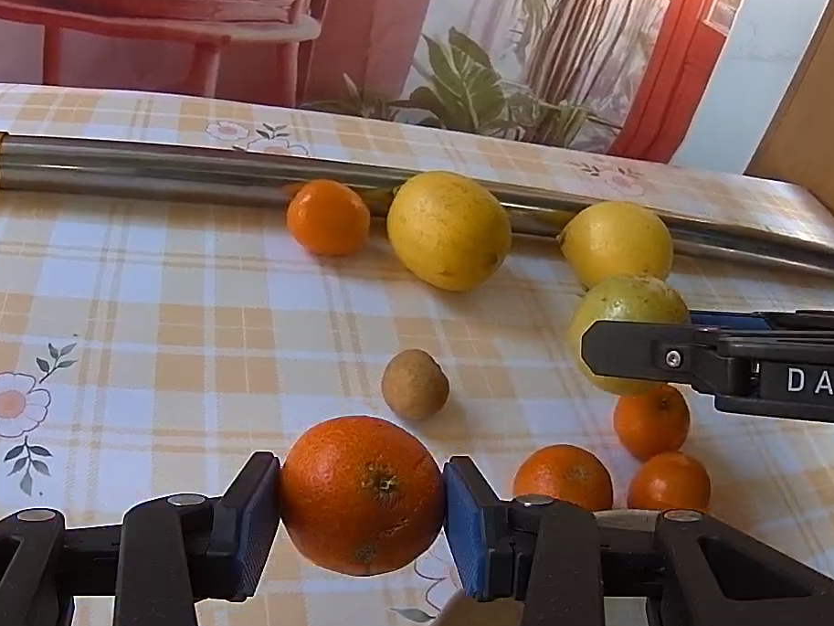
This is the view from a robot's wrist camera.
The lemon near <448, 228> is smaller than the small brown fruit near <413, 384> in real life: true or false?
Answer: false
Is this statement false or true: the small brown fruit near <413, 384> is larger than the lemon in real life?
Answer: false
